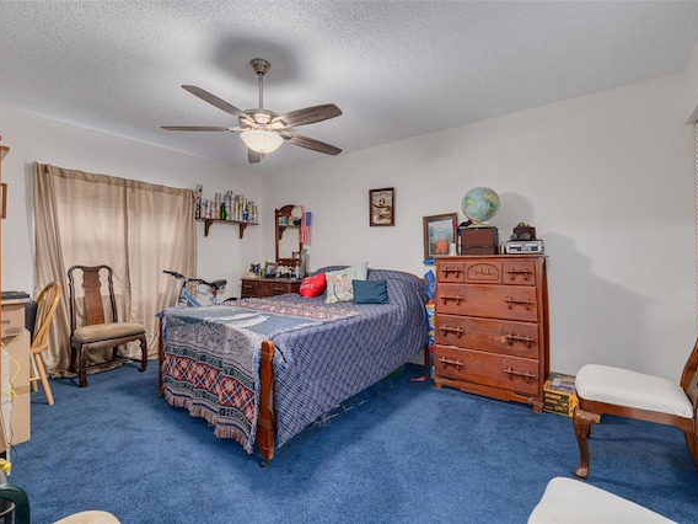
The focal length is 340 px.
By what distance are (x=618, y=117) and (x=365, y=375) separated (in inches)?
113

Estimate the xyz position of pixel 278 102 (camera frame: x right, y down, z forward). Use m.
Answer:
(-0.61, -1.38, 2.92)

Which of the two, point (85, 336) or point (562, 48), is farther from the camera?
point (85, 336)

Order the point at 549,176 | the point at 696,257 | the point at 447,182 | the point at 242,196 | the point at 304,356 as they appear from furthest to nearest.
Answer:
1. the point at 242,196
2. the point at 447,182
3. the point at 549,176
4. the point at 696,257
5. the point at 304,356

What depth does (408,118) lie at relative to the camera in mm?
3299

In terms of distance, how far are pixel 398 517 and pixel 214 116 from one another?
134 inches

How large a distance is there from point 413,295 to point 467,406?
3.68 ft

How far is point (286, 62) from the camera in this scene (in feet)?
7.64

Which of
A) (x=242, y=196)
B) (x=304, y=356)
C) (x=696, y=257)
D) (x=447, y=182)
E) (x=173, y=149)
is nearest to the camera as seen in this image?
(x=304, y=356)

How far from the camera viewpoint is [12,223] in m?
3.14

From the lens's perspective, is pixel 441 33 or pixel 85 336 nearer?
pixel 441 33

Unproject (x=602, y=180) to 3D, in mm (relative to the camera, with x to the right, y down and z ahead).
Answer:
(2092, -673, 2777)

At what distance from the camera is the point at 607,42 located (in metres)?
2.14

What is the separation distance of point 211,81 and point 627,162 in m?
3.31

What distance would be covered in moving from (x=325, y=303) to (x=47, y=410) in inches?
91.1

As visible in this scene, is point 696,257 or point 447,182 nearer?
point 696,257

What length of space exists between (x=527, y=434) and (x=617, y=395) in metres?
0.73

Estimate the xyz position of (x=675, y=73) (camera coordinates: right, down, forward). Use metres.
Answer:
(2.42, -1.40, 2.49)

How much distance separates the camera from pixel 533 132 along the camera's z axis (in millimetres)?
3075

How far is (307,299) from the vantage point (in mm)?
3591

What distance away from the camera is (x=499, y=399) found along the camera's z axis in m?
2.72

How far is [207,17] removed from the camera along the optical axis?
1910 millimetres

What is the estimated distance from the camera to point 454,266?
295cm
